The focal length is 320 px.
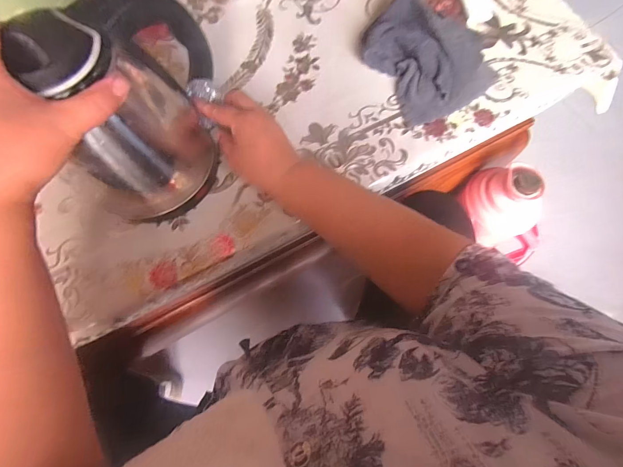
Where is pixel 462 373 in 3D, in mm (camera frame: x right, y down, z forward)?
(102, 94, 210)

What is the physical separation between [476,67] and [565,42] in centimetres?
17.2

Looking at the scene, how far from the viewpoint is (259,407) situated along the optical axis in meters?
0.226

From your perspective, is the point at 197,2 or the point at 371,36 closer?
the point at 371,36

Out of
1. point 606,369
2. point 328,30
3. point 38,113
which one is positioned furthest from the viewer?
point 328,30

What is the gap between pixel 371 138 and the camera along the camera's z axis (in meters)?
0.428

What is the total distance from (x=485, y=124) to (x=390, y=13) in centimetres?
20.5

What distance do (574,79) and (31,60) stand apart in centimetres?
64.6

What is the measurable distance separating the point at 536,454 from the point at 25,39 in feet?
1.317

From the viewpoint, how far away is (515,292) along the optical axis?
23.9 cm

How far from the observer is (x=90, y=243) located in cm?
40.0

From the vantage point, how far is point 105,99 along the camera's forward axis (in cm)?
24.5

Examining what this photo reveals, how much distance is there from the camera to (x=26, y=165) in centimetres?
21.9

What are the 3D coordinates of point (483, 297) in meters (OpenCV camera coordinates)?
(0.139, 0.051, 0.250)

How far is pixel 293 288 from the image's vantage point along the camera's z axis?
2.816 feet

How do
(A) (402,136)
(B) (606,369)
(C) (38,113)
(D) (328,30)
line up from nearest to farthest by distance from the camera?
1. (B) (606,369)
2. (C) (38,113)
3. (A) (402,136)
4. (D) (328,30)

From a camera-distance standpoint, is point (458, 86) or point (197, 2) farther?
point (197, 2)

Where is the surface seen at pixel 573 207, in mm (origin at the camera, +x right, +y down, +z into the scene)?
(1216, -120, 1403)

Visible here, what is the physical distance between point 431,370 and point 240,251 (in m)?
0.256

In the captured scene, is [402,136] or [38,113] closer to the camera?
[38,113]

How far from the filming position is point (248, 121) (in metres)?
0.348

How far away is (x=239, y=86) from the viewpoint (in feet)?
1.492

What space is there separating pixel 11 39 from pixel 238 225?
0.237 metres
